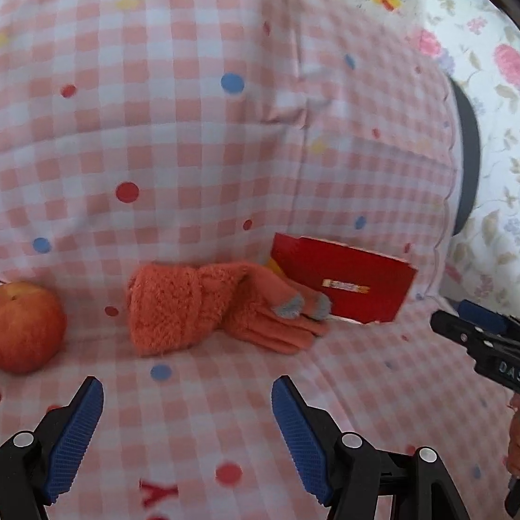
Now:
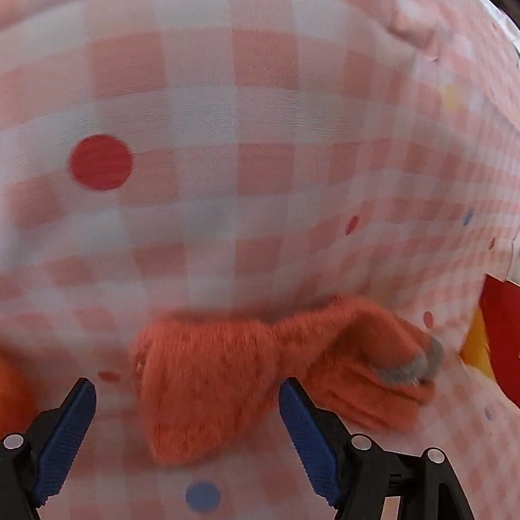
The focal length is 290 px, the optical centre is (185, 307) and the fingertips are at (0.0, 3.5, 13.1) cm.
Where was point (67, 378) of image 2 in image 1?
[85, 311]
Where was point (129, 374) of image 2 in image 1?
[123, 306]
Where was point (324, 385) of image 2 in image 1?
[244, 323]
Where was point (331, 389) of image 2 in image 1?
[249, 325]
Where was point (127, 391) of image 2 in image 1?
[121, 322]
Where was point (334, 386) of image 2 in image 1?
[250, 323]
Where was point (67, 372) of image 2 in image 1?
[86, 306]
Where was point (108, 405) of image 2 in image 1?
[108, 331]
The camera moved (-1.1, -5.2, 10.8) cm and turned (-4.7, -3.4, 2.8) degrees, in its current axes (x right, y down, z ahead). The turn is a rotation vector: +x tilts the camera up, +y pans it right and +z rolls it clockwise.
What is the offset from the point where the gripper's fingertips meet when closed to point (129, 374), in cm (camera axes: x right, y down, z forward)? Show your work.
Match in image 1: (123, 306)
Lens distortion: small
With the camera's turn undone = (123, 306) rotated by (4.7, 3.4, -2.8) degrees = (140, 285)
Shift in y = 285 - 374 = -89 px
Pixels from centre = 285 - 307 = -22 px
Depth = (focal length * move down - pixels from centre * move ahead) / shift = (290 * (-5.2) - (-22) * 10.8) / (-89) = (-1508 - (-237.6)) / (-89) = -1270.4 / (-89) = 14.3 cm
Right of the camera ≈ -2.9 cm
Down from the camera ≈ 3.4 cm
Offset = (right, down, depth) - fingertips = (-2.9, 3.4, 14.3) - (0.0, 3.5, 13.1) = (-2.9, -0.1, 1.2) cm
Is that point where the fingertips would close? maybe
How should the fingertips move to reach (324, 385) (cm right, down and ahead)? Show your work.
Match in image 1: (244, 323)
Lens distortion: too large to triangulate
Estimated depth ≈ 14.1 cm
Right of the camera ≈ 7.6 cm
Down from the camera ≈ 4.3 cm
Offset = (right, down, depth) - fingertips = (7.6, 4.3, 14.1) - (0.0, 3.5, 13.1) = (7.6, 0.8, 1.0) cm
Is that point where the fingertips would close? no
